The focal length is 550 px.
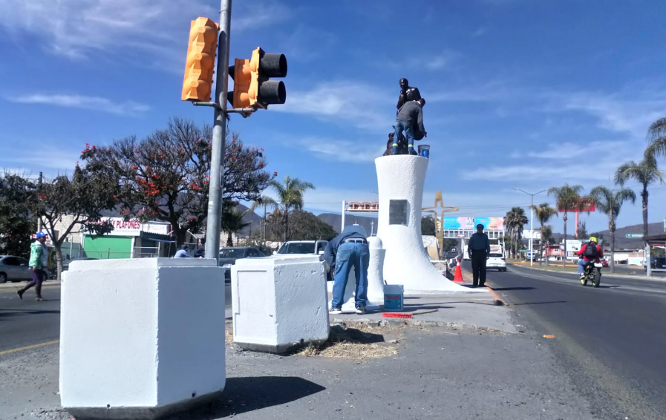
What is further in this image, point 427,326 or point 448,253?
point 448,253

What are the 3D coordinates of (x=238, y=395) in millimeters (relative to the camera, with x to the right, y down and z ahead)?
(-797, 1573, 4672)

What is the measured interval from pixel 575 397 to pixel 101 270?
13.2 ft

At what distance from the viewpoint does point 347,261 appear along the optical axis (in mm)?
8812

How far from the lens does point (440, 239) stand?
25.1 meters

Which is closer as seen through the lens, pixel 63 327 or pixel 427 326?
pixel 63 327

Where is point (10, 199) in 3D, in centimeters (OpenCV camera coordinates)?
(-1411, -44, 2419)

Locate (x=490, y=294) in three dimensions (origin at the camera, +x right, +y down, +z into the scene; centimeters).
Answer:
(388, 208, 1361)

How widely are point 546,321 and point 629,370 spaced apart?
12.6ft

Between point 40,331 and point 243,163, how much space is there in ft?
69.3

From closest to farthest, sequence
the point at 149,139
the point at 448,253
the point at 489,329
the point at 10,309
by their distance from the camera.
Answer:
the point at 489,329, the point at 10,309, the point at 149,139, the point at 448,253

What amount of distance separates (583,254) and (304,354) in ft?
46.5

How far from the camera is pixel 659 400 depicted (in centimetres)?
482

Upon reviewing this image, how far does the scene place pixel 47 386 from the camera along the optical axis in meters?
5.07

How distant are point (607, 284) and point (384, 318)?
16158mm

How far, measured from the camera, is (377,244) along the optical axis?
36.2 ft

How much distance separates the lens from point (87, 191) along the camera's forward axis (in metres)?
23.8

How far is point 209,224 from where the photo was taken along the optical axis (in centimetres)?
691

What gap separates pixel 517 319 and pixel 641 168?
3965 cm

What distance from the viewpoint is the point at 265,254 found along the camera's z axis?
32.0 m

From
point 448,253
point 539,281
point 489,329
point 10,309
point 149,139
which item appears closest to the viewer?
point 489,329

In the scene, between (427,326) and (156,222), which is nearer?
(427,326)

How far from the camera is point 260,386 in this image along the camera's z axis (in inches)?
197
